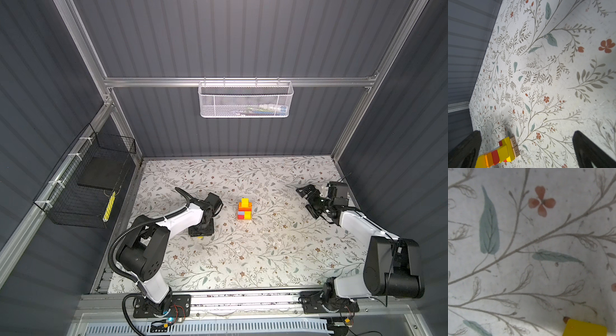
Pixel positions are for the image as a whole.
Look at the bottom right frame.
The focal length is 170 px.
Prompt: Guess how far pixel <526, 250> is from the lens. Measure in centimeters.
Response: Maybe 11 cm.

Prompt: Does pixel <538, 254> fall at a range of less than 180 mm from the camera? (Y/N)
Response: Y

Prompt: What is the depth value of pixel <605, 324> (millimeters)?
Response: Close to 95 mm.

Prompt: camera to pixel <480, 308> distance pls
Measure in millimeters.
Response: Its depth is about 131 mm.

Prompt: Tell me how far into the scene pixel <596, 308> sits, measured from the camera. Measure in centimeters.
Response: Close to 10 cm.

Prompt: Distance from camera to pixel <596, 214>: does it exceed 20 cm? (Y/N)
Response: N

